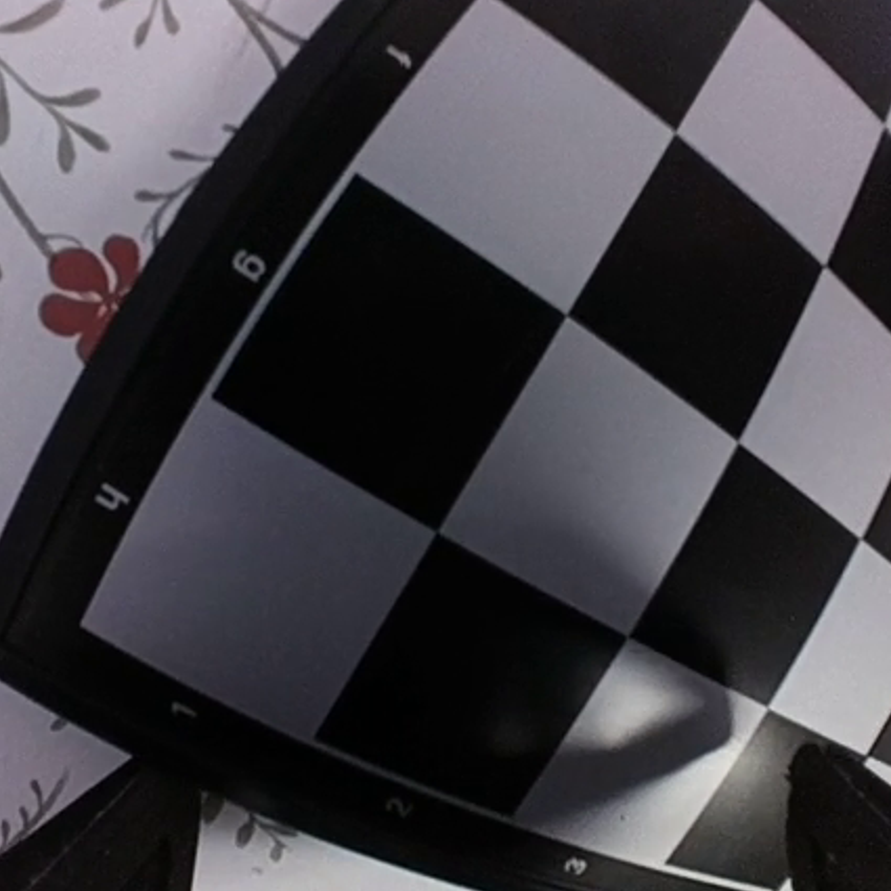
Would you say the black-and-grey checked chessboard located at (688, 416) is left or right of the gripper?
Right

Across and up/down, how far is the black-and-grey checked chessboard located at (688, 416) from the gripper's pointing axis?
2.7 cm to the right / 4.8 cm up

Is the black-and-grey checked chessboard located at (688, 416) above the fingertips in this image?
Yes

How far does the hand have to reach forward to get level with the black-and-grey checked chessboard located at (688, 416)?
About 2.4 cm

